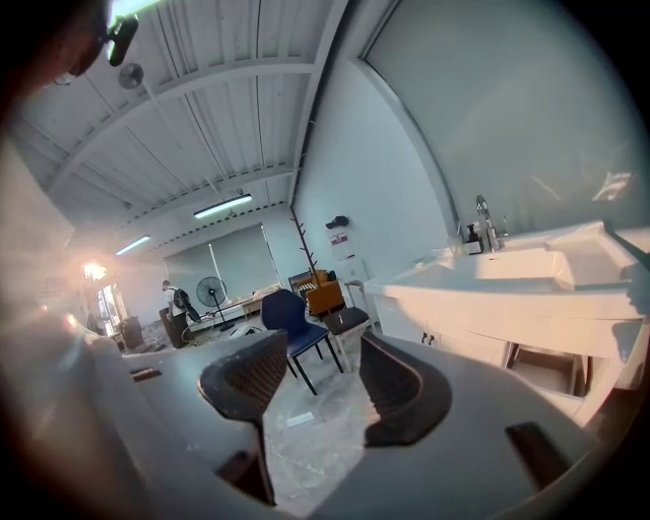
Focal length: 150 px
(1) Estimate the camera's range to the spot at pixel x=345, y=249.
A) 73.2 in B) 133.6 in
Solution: A
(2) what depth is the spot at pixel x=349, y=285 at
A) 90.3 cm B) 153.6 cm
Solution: B
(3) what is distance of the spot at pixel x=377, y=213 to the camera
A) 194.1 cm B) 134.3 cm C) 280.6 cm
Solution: B
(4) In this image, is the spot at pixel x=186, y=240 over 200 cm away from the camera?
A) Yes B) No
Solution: A
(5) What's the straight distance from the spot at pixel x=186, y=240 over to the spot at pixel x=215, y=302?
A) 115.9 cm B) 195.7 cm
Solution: B
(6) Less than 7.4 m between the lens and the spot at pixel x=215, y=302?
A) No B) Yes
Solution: B
